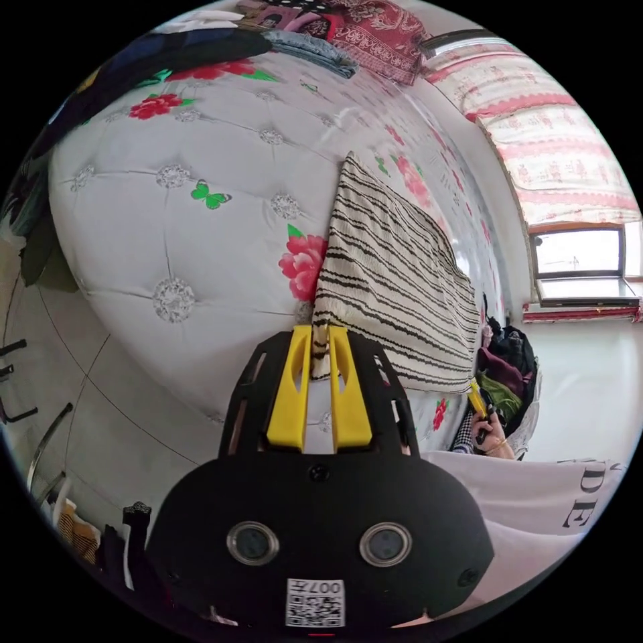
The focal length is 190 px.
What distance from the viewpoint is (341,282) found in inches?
7.80

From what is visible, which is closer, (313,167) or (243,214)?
(243,214)

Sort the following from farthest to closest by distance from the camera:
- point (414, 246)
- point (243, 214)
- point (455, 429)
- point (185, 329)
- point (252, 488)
point (455, 429)
point (414, 246)
point (243, 214)
point (185, 329)
point (252, 488)

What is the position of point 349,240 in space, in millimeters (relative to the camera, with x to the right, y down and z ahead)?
(32, -102, 211)

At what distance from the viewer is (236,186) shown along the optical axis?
5.48 inches

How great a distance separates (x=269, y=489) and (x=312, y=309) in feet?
0.507

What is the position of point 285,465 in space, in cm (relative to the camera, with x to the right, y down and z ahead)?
(-1.1, 4.2, 4.7)

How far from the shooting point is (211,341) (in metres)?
0.129

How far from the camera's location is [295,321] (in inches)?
6.65

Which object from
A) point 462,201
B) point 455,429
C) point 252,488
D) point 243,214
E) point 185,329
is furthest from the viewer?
point 462,201

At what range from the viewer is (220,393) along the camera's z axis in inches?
5.33

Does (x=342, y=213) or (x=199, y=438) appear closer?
(x=199, y=438)

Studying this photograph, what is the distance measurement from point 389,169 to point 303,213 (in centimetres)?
26.4

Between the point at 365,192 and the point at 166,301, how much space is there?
28.2 cm

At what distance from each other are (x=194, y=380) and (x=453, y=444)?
71.9cm

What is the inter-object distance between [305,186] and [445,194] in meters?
0.622

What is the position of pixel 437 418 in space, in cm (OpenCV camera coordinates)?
(25.4, 20.6, 34.5)

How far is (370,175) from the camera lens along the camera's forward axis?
0.244m

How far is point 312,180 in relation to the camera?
0.613 ft

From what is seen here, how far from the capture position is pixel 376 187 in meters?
0.244

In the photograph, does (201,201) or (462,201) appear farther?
(462,201)

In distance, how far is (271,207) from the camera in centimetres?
16.0

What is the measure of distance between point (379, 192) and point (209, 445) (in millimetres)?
385
